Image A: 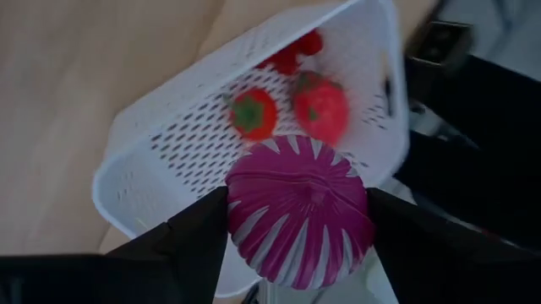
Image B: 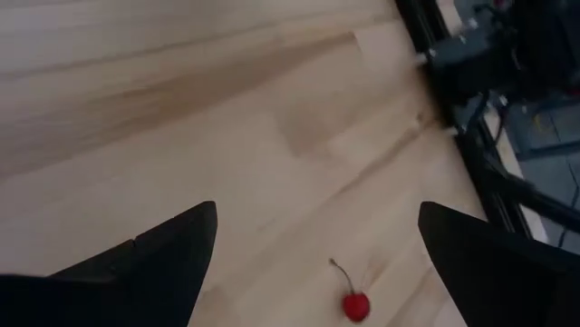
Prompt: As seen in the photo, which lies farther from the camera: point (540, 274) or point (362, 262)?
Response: Point (362, 262) is farther.

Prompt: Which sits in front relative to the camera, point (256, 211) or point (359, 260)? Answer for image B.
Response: It looks like point (256, 211) is nearer.

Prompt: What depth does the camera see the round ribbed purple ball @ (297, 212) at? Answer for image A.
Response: Looks like 3.5 inches.

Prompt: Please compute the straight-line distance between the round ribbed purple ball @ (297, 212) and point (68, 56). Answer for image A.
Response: Looks like 6.8 inches.

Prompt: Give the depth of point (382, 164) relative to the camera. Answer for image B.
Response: Roughly 12.6 inches from the viewpoint.

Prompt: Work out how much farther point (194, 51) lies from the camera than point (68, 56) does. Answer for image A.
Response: Point (194, 51) is 1.3 inches farther back.

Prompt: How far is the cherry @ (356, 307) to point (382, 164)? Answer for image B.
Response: Roughly 5.9 inches in a straight line.

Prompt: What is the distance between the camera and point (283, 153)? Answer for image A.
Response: It's about 3.9 inches away.

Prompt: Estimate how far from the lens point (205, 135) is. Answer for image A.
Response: About 9.0 inches from the camera.

